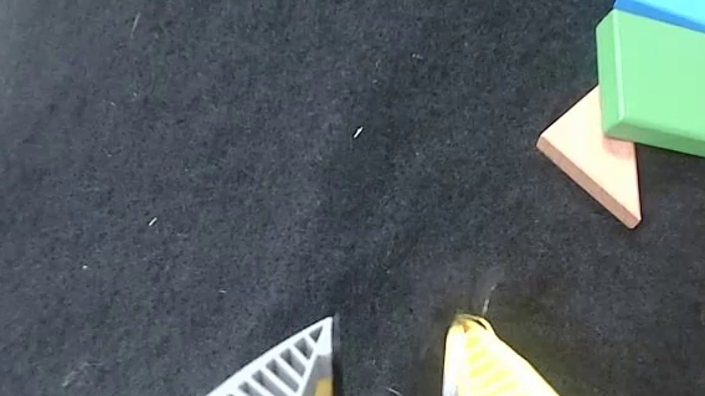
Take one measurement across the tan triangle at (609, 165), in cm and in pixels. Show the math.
Real size ≈ 2.9 cm
Endpoints: (565, 114), (640, 200)
Size in pixels = √((640 - 565)² + (200 - 114)²) = 114 px
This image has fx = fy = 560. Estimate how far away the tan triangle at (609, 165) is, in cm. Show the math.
Depth = focal length · real size / size in pixels = 560 · 2.9 / 114 = 14.2 cm
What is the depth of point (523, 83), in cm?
16.3
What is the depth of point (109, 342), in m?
0.16
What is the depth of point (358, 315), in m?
0.15
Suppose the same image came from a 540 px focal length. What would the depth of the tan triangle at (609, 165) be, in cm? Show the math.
Depth = focal length · real size / size in pixels = 540 · 2.9 / 114 = 13.7 cm
